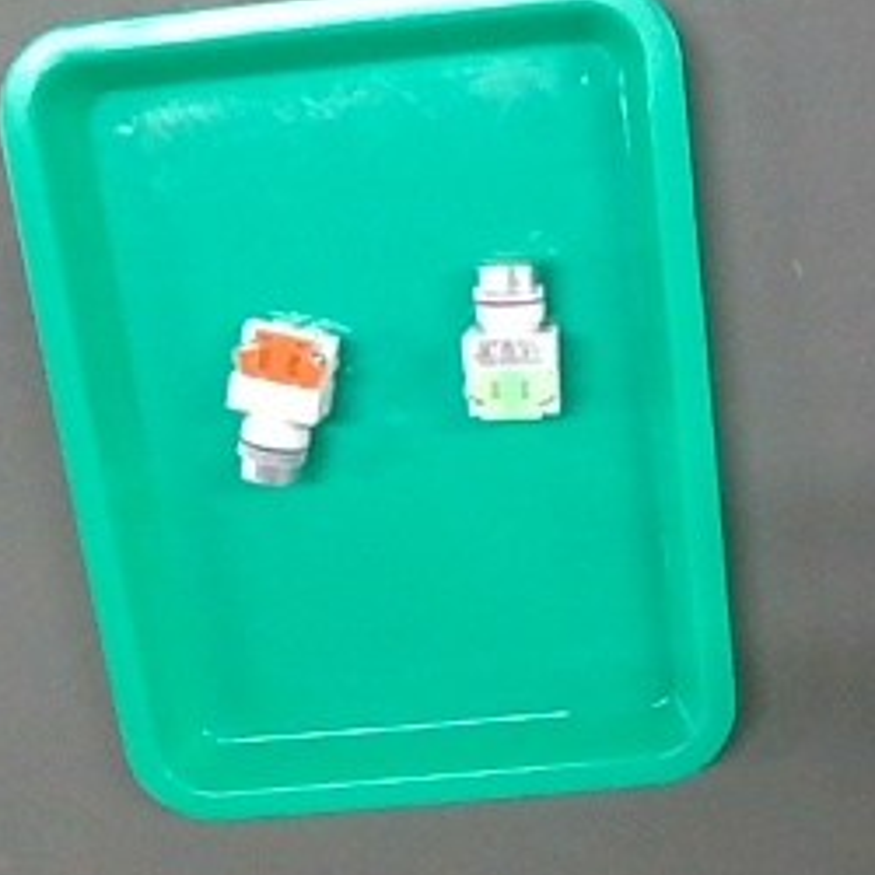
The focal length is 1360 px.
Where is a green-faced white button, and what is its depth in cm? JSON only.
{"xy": [512, 344], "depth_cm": 53.7}
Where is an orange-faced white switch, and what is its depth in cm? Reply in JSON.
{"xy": [278, 390], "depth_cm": 54.5}
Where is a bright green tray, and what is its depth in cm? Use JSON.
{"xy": [400, 621], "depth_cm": 59.6}
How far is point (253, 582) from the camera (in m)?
0.592
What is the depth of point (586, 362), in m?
0.566
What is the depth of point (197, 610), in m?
0.595
